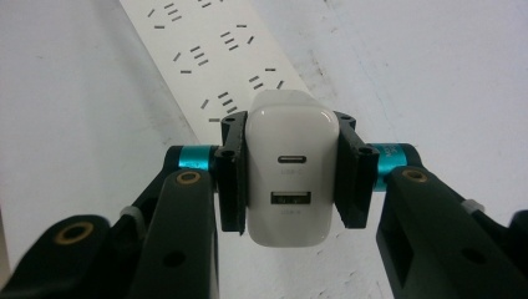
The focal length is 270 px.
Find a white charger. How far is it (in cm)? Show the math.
Pixel: (287, 168)
Endpoints: (249, 168), (334, 168)
Apparent size = 334 - 249 = 85 px
Physical size ≈ 3.0 cm
Distance = focal length * physical size / apparent size = 270 * 3.0 / 85 = 9.5 cm
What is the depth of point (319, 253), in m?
0.199
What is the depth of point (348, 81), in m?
0.233
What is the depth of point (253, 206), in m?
0.102
